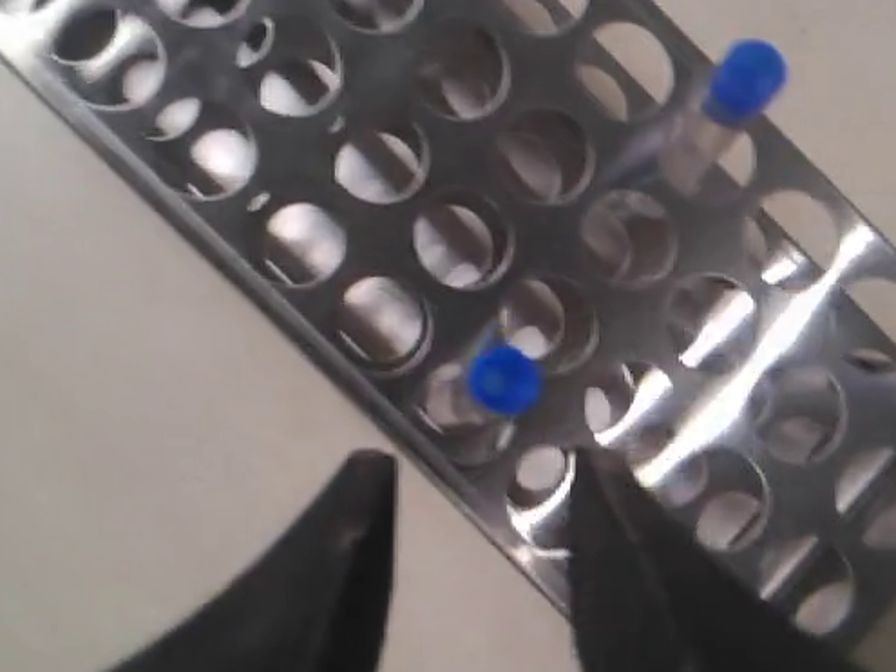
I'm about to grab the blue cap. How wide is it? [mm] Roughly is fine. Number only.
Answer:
14
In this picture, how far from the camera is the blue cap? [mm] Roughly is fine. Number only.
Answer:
157
